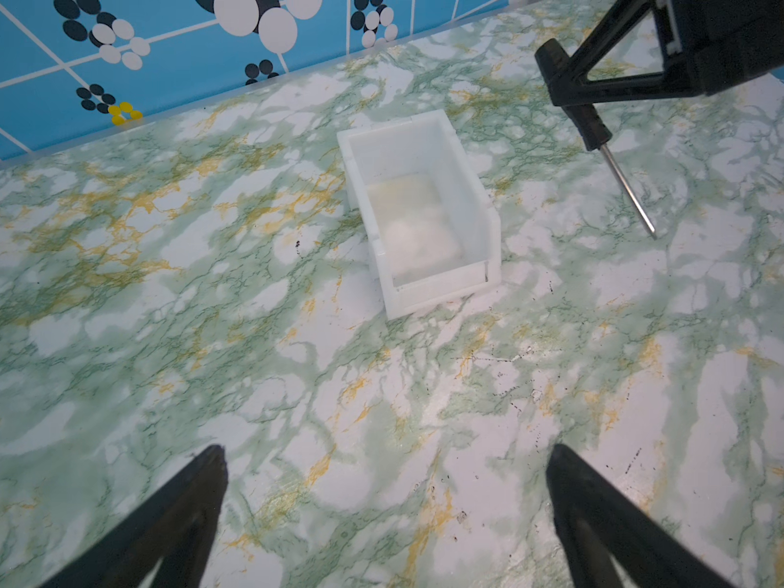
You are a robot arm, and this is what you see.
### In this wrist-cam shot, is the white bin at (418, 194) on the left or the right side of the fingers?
right

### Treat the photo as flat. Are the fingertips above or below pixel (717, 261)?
below

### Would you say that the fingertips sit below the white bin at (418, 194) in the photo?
yes

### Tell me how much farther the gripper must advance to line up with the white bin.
34.9 cm

